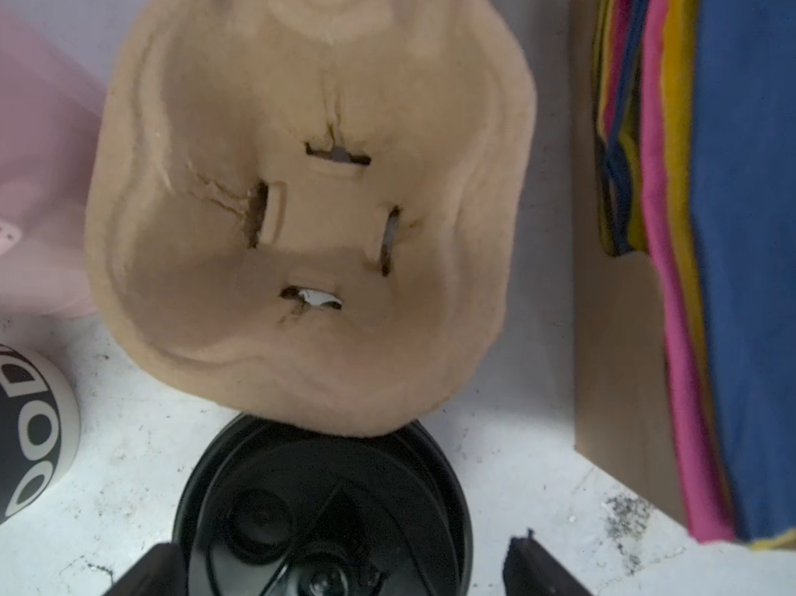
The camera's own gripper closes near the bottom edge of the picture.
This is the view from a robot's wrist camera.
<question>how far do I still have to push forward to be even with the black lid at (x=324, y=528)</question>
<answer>1.4 centimetres</answer>
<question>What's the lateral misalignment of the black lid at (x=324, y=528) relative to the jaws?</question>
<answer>0.5 centimetres left</answer>
